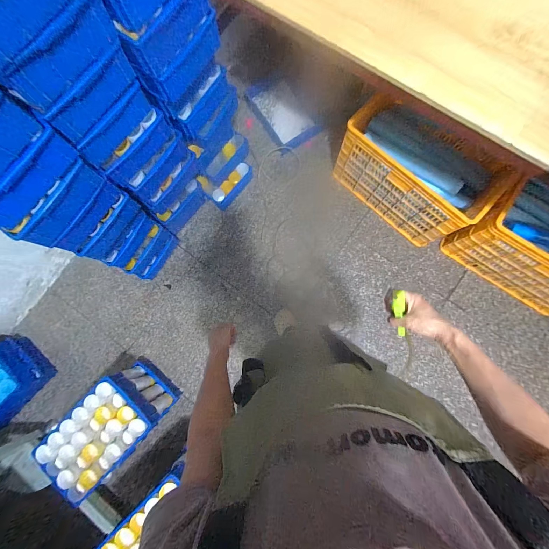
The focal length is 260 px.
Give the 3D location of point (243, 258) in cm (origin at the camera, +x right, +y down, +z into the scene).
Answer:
(-16.2, -8.4, 139.0)

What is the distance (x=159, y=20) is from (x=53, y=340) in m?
1.436

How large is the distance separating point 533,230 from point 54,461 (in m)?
2.001

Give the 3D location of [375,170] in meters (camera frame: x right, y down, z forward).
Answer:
(0.444, -0.458, 1.158)

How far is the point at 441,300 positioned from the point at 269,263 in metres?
0.889

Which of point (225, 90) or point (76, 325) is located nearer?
point (225, 90)

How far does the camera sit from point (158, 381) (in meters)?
1.236

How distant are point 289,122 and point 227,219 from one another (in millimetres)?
629

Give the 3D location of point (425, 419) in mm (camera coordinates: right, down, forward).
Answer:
(150, 144, 261)

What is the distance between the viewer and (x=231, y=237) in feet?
4.619

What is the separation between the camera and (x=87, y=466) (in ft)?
3.047

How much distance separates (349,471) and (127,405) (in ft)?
3.343

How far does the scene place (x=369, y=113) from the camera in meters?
1.169

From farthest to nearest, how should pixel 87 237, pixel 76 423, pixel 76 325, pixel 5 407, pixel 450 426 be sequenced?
pixel 76 325 > pixel 5 407 > pixel 76 423 > pixel 87 237 > pixel 450 426

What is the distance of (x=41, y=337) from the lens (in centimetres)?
133.4

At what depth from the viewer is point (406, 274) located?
1337 millimetres

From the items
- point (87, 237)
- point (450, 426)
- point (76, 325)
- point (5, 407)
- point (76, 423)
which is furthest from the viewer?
point (76, 325)

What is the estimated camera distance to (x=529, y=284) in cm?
114.8

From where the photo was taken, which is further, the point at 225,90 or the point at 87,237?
the point at 225,90

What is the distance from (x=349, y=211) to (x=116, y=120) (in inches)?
42.13

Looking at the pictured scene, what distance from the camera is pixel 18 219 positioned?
65.1 cm

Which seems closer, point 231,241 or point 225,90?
point 225,90

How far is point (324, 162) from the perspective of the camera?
139.9cm
